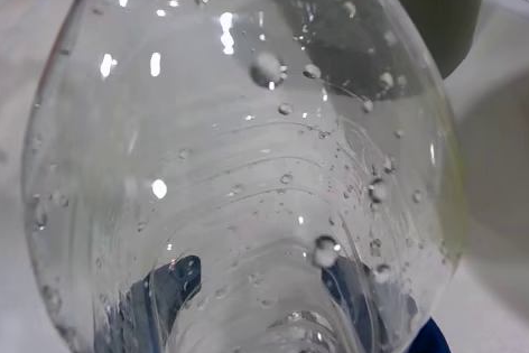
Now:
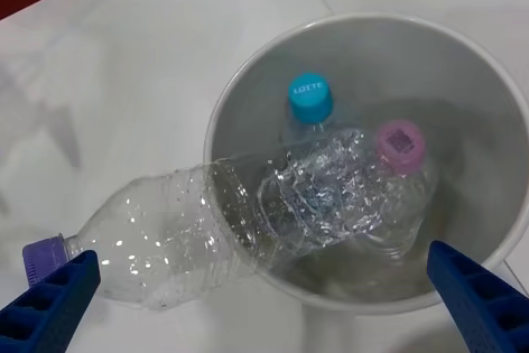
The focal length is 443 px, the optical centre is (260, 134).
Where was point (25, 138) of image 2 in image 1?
[14, 93]
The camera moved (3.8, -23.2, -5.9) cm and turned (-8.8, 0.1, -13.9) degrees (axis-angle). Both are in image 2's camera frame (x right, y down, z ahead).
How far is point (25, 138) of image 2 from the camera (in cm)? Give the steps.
In image 1: (14, 93)
Lens distortion: small
Corrected for the turn = (14, 93) rotated by (8.8, -0.1, 13.9) degrees = (30, -38)
Parallax in y = -38 - 138 = -176 px
Pixels from centre = -38 - 134 = -172 px
Depth = (focal length * move down - pixels from centre * move ahead) / parallax = (443 * (-23.2) - (-172) * (-5.9)) / (-176) = (-10277.6 - 1014.8) / (-176) = -11292.4 / (-176) = 64.2 cm
